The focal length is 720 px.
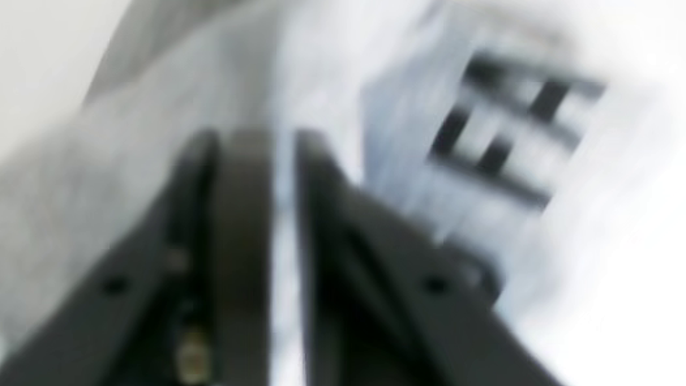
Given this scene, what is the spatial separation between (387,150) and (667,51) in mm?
105

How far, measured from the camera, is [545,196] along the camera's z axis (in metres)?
0.19

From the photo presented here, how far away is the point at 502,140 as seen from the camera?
19.4cm

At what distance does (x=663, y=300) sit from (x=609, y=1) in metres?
0.10

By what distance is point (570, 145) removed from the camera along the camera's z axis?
19.1 centimetres

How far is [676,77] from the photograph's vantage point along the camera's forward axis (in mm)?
239

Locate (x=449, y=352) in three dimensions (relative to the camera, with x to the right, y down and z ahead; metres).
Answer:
(0.011, 0.016, 0.073)

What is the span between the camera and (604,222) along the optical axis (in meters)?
0.19

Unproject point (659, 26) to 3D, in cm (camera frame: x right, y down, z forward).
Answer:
(10.1, -5.3, 24.4)

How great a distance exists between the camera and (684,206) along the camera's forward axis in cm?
23.2

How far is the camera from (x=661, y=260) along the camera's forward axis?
0.23m

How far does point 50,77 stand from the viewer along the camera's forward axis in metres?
0.29

